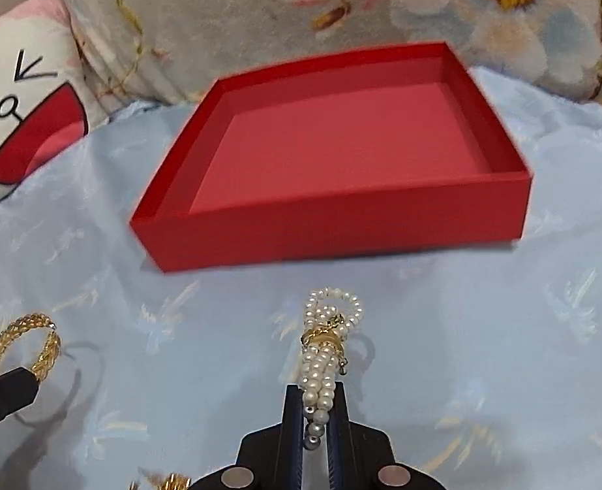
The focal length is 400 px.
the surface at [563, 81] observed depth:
34.6 centimetres.
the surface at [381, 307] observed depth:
21.5 centimetres.
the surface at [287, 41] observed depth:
45.5 centimetres.
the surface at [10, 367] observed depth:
22.2 centimetres.
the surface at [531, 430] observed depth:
14.3 centimetres.
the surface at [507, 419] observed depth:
15.0 centimetres.
